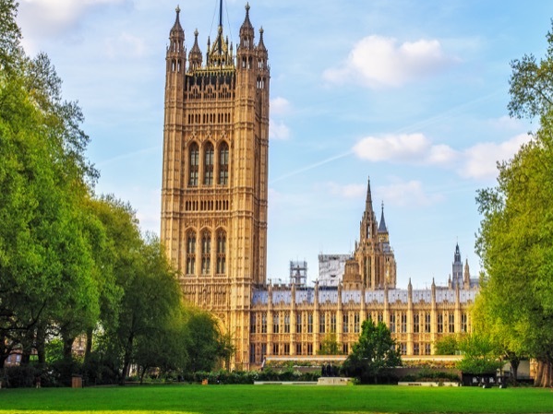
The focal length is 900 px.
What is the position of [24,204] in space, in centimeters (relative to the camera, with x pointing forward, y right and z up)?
(3559, -969, 11)

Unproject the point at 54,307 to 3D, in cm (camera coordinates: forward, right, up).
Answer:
(3894, -933, -425)

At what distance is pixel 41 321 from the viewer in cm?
4544

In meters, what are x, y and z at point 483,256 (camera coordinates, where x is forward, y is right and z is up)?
(51.72, 12.05, -2.91)

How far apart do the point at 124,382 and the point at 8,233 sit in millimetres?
36398

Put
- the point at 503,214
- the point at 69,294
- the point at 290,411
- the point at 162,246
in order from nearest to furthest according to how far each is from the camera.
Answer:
the point at 290,411 → the point at 69,294 → the point at 503,214 → the point at 162,246

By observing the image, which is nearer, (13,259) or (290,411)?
(290,411)

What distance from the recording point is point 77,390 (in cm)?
4262

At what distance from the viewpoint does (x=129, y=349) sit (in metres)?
69.5

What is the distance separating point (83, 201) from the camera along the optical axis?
58487 millimetres

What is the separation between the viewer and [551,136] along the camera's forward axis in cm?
3604

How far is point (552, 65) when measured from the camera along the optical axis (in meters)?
40.8

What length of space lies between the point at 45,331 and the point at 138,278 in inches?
535

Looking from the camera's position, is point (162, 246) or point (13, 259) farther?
point (162, 246)

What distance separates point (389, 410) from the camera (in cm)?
2394

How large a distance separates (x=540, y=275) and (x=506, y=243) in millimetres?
8386

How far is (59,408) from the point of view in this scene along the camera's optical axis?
2338 centimetres

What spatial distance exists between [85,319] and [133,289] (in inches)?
844

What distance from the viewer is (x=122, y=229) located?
65.7 meters

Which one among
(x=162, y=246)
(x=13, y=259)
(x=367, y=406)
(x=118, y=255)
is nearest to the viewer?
(x=367, y=406)

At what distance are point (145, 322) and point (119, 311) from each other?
30.4 feet

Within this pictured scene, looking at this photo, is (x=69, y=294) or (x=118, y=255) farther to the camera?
(x=118, y=255)

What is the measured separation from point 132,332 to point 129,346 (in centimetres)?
228
